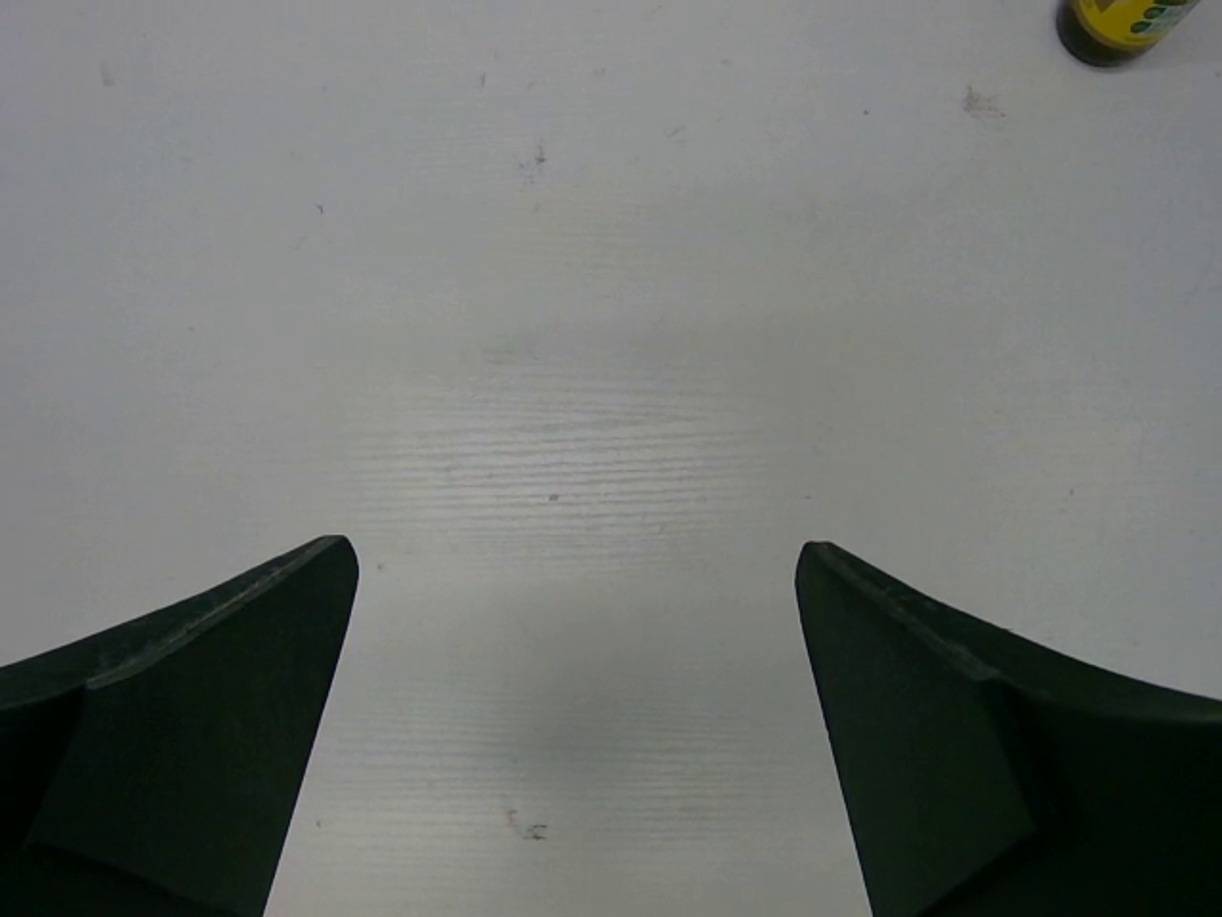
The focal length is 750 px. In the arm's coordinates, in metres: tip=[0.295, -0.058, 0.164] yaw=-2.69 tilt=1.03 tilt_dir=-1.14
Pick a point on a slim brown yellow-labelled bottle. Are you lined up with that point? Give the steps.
Slim brown yellow-labelled bottle: pixel (1104, 33)
Where the gripper would land, going straight down: (577, 570)
Gap right in the picture ~ 0.216 m
Gap up in the picture ~ 0.220 m
Picture right, in the arm's axes = (cos(yaw), sin(yaw)) = (cos(-2.69), sin(-2.69)) = (-0.900, -0.436)
Picture up, in the arm's axes = (-sin(yaw), cos(yaw)) = (0.436, -0.900)
Move = gap right * picture right + gap up * picture up = 0.216 * (-0.900, -0.436) + 0.220 * (0.436, -0.900) = (-0.098, -0.292) m
Target = tip + move = (0.295, -0.058) + (-0.098, -0.292) = (0.197, -0.350) m
Distance to move = sqrt((-0.098)**2 + (-0.292)**2) = 0.308 m
Lined up (within 0.02 m)? 0.308 >= 0.02, so no
